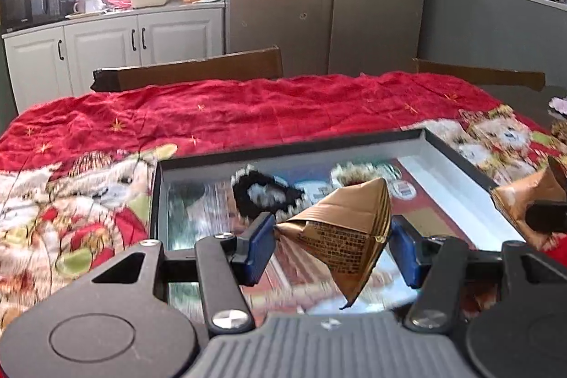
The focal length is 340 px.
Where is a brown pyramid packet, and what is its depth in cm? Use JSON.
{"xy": [344, 231], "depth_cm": 13.4}
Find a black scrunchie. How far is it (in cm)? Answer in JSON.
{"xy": [248, 208], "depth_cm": 29.3}
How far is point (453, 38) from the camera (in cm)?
146.2
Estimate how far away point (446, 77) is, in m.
0.75
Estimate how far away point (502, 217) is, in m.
0.30
